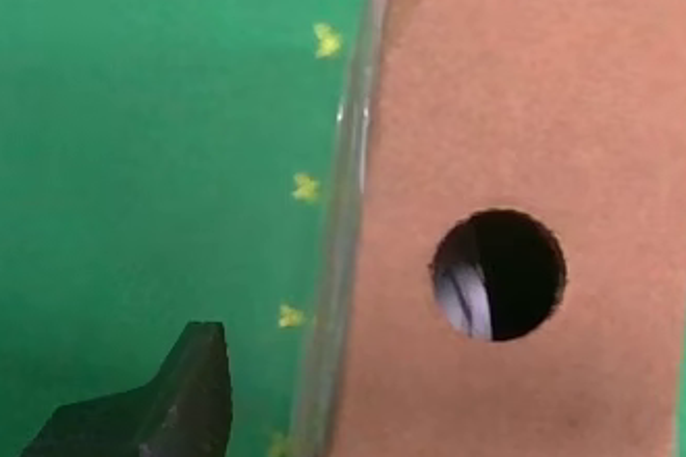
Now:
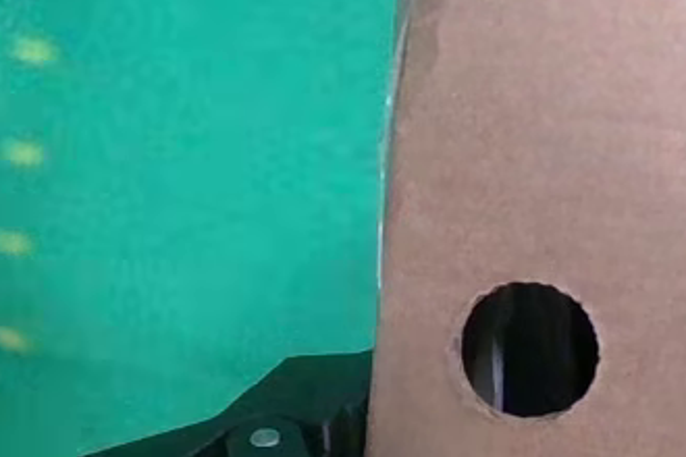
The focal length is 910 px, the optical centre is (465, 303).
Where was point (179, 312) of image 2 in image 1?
out of view
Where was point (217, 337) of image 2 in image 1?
out of view
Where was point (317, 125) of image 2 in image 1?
out of view
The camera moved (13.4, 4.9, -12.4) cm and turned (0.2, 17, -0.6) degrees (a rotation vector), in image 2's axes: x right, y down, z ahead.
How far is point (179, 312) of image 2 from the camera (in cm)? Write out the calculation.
In image 1: out of view, so can't triangulate
Depth ≈ 48.6 cm
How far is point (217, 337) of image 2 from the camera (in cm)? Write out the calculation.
In image 1: out of view, so can't triangulate
Depth ≈ 49.4 cm
